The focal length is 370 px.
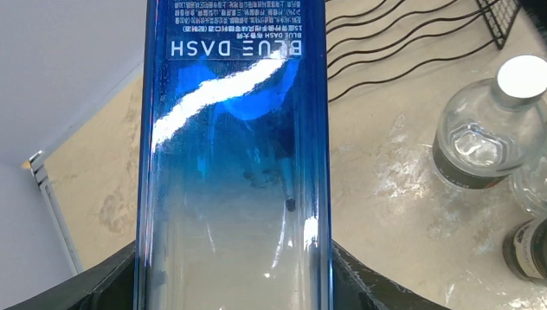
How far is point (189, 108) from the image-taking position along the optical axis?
0.373 feet

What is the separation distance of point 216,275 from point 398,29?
0.529m

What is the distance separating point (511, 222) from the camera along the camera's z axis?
44.8 cm

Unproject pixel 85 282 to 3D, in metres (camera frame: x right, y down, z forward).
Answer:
(-0.047, 0.032, 0.089)

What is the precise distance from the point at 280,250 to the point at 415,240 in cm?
41.7

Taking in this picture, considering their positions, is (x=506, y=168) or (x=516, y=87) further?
(x=506, y=168)

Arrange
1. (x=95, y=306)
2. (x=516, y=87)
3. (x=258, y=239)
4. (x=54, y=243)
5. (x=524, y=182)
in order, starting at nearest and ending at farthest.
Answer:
(x=95, y=306) < (x=258, y=239) < (x=516, y=87) < (x=524, y=182) < (x=54, y=243)

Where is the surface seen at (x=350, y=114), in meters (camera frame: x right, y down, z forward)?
(0.110, -0.057, 0.544)

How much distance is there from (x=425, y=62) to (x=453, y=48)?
0.043 meters

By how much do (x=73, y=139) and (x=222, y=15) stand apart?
71.4 cm

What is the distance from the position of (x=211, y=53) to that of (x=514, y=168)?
345mm

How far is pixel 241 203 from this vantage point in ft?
0.365

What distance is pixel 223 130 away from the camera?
0.114m

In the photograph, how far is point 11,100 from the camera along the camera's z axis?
0.636 m

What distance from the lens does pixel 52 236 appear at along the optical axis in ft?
2.318

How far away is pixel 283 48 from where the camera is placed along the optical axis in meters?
0.118

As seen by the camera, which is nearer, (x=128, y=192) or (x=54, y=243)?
(x=128, y=192)

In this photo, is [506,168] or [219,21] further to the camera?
[506,168]

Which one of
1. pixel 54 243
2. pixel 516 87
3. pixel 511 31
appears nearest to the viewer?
pixel 516 87

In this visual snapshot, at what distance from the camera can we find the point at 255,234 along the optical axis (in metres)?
0.110

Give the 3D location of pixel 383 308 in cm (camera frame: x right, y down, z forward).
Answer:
(2.2, 3.1, 7.4)

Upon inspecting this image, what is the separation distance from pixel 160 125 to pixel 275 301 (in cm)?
6.3

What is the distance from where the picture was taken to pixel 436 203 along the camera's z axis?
1.573 ft
